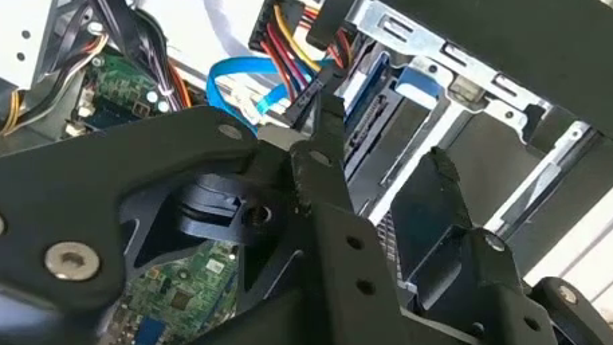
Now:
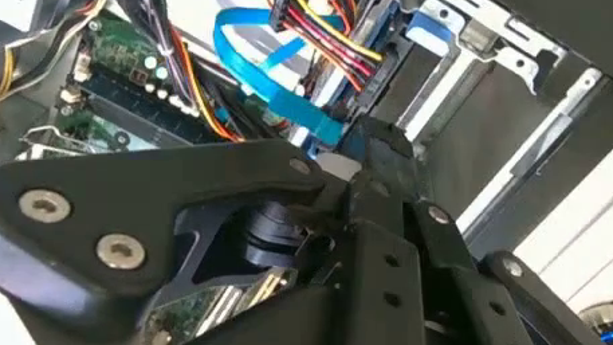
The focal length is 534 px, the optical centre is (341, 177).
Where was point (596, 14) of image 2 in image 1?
[580, 71]
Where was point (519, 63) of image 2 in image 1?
[508, 115]
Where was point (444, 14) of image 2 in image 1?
[433, 68]
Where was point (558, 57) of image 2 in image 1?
[545, 110]
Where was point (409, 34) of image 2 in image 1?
[398, 88]
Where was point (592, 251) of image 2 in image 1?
[594, 273]
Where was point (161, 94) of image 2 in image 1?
hidden
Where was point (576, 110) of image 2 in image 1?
[564, 160]
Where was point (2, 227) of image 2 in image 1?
moved
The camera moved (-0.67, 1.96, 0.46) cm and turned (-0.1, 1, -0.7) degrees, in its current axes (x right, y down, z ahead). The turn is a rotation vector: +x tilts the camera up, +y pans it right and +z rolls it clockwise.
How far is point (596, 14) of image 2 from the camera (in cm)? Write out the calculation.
Match in image 1: (580, 71)
Lens distortion: small
Without the rotation = (580, 71) rotated by (0.1, -1, 0.7) degrees = (570, 74)
Parallax in y = 74 - 14 = 60 px
Pixels from centre = 74 - 177 = -103 px
Depth = (focal length × move down - pixels from centre × move ahead) / parallax = (534 × 1.96 - (-103) × 0.46) / 60 = (1046.64 - (-47.38)) / 60 = 1094.02 / 60 = 18.2 cm
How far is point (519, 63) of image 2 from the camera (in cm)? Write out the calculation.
Match in image 1: (508, 115)
Lens distortion: small
Without the rotation = (508, 115) rotated by (0.1, -1, 0.7) degrees = (499, 116)
Parallax in y = 116 - 63 = 53 px
Pixels from centre = 116 - 177 = -61 px
Depth = (focal length × move down - pixels from centre × move ahead) / parallax = (534 × 1.96 - (-61) × 0.46) / 53 = (1046.64 - (-28.06)) / 53 = 1074.7 / 53 = 20.3 cm
